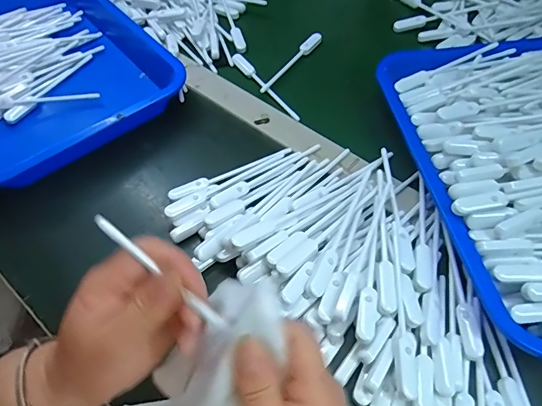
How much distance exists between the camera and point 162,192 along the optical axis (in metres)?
0.451

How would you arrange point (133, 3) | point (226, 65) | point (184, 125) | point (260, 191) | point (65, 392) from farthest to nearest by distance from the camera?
1. point (133, 3)
2. point (226, 65)
3. point (184, 125)
4. point (260, 191)
5. point (65, 392)

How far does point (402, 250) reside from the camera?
374 millimetres

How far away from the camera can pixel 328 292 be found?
347 mm

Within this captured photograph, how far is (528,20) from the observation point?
59.1 centimetres

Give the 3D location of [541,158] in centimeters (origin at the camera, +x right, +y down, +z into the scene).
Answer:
(23.6, -3.9, 37.0)

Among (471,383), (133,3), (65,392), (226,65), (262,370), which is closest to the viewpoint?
(262,370)

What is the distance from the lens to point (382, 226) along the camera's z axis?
1.254 feet

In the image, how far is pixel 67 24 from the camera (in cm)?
61.5

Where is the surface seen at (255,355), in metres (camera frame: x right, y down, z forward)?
(-0.008, 0.080, 0.223)

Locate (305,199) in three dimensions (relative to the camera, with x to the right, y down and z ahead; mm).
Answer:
(33, -4, 414)

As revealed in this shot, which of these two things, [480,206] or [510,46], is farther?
[510,46]

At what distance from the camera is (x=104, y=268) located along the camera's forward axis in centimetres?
23.7

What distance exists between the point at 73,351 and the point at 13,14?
22.87 inches

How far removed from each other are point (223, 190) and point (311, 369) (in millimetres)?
237

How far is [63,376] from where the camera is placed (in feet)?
0.792

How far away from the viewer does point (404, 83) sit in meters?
0.488

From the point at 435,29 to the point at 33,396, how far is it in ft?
2.009

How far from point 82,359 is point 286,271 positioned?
0.563 ft

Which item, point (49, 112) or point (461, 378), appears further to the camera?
point (49, 112)

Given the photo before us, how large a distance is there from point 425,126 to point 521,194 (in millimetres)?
114

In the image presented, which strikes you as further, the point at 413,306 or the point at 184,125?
the point at 184,125

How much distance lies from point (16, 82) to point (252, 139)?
12.14 inches
